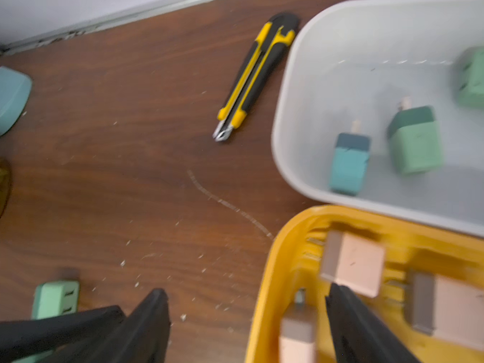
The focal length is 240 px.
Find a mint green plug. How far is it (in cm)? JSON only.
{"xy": [412, 130], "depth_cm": 19.1}
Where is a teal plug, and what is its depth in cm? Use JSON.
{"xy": [352, 146], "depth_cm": 20.6}
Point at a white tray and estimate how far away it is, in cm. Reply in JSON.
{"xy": [376, 51], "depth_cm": 23.1}
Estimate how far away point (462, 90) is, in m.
0.213
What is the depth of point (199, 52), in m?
0.365
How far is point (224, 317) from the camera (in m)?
0.252
